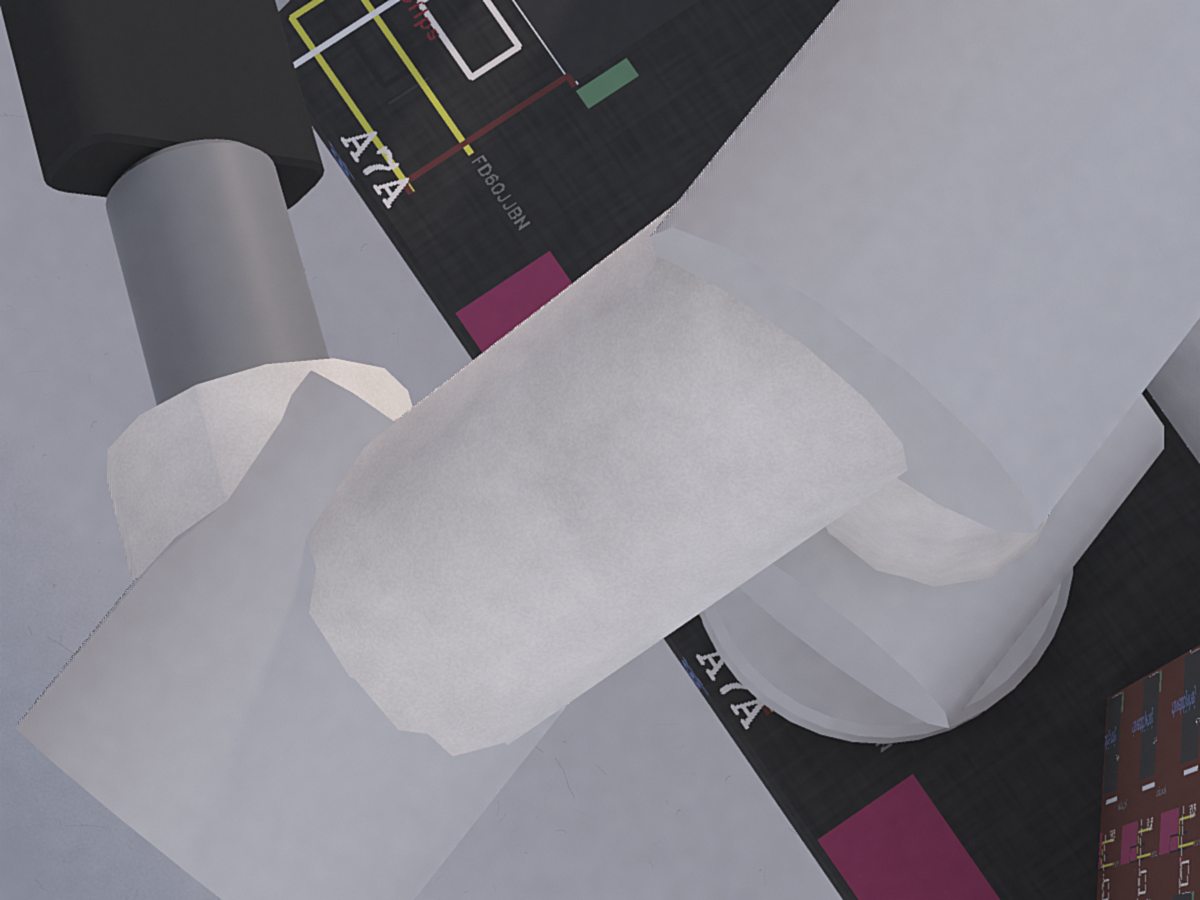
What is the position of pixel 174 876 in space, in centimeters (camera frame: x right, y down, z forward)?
(-25.3, 25.4, 193.4)

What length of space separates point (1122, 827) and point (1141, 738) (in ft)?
0.139

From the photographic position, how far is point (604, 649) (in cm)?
76.9

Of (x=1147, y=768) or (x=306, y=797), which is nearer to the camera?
(x=306, y=797)

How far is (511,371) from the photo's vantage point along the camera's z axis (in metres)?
0.755

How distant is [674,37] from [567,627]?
535mm

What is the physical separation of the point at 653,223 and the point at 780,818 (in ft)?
4.027

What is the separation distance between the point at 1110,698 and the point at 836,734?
104mm

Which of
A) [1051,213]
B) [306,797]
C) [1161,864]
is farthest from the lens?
[1161,864]

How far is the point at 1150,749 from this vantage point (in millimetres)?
1110

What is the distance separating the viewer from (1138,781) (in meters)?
1.129

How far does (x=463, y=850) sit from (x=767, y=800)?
0.184 meters

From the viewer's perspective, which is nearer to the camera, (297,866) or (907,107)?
(907,107)

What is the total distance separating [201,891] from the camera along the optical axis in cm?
193.3

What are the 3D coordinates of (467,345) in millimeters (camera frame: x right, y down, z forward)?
(-51, -40, 1244)

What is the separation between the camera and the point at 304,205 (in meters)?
2.004

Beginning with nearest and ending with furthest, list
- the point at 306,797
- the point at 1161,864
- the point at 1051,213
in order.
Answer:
1. the point at 1051,213
2. the point at 306,797
3. the point at 1161,864

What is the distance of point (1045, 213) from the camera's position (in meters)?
0.671

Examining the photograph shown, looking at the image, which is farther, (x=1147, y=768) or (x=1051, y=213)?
(x=1147, y=768)

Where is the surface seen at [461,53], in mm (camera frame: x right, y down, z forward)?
(-53, -153, 1254)

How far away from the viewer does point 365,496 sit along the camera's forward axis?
776 millimetres

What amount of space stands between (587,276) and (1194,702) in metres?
0.360

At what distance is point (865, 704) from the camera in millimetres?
1178
